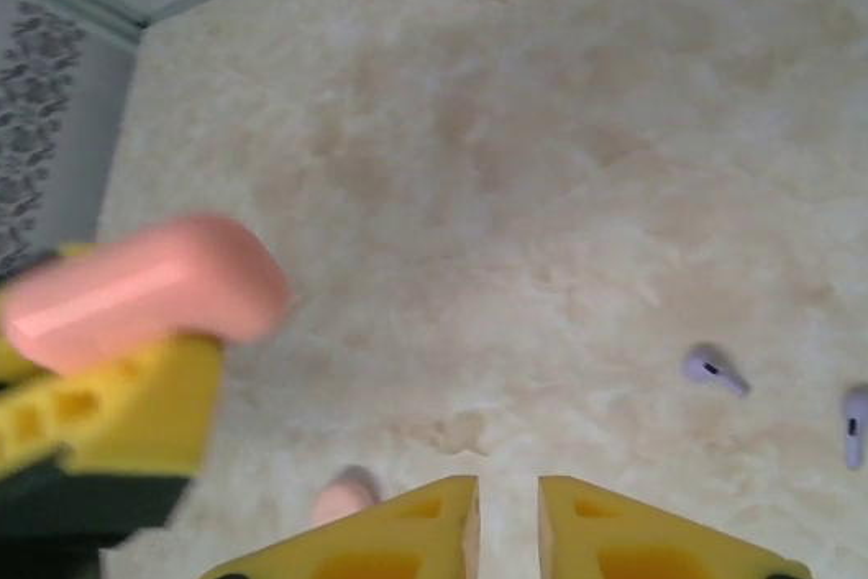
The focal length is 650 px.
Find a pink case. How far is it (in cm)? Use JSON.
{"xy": [194, 273], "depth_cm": 14.6}
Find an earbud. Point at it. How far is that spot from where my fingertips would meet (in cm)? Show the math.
Where the fingertips would meet: pixel (510, 506), depth ≈ 9.3 cm
Earbud: pixel (863, 402), depth ≈ 28.5 cm
Ahead = object depth - fingertip depth = 28.5 - 9.3 = 19.2 cm
Right of the fingertips ≈ 15.9 cm
Down from the fingertips ≈ 2.7 cm
Total distance = √(ahead² + right² + down²) = √(19.2² + 15.9² + 2.7²) = 25.1 cm
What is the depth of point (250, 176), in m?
0.580
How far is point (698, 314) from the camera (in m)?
0.340
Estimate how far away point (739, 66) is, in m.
0.362
